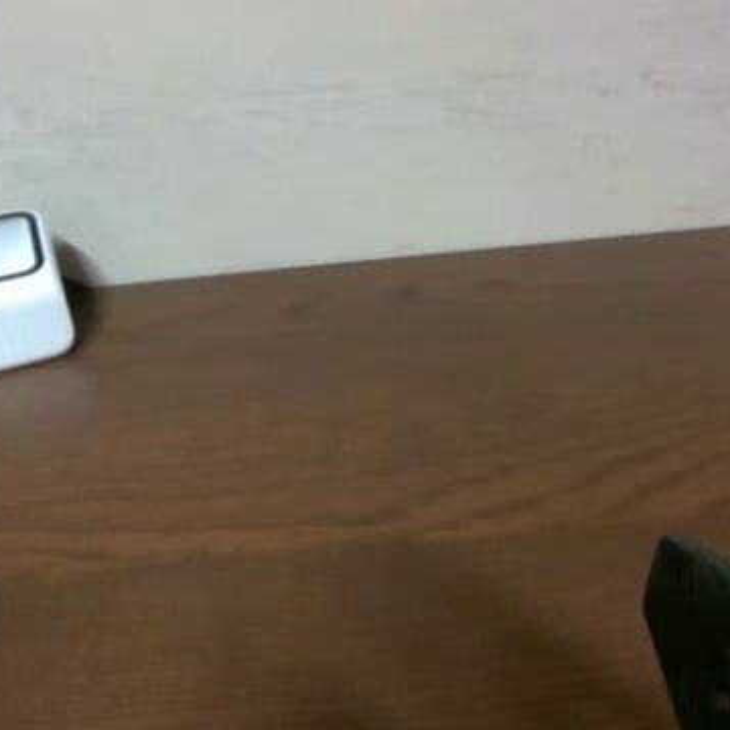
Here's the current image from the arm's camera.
Would moving the gripper 19 centimeters in its pointing direction leave it still before the scanner at (3, 295)? Yep.
The scanner at (3, 295) sideways from the fingers: how far? Give it in cm. 21.7 centimeters left.
